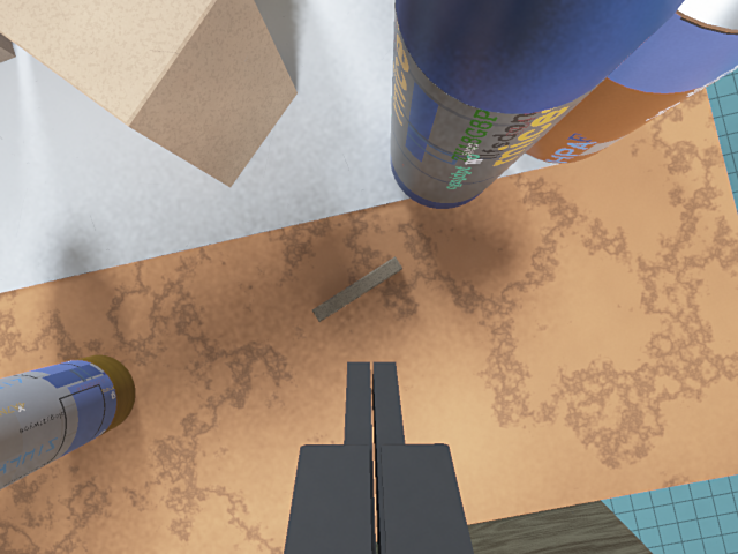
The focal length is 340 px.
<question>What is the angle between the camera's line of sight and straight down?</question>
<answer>approx. 3°</answer>
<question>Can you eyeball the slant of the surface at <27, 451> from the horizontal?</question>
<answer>approx. 90°</answer>
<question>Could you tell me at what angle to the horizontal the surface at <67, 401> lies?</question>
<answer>approx. 90°</answer>
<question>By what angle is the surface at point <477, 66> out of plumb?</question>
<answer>approx. 0°</answer>
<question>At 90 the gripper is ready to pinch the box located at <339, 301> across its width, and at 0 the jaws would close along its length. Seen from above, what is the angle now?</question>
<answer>approx. 33°</answer>
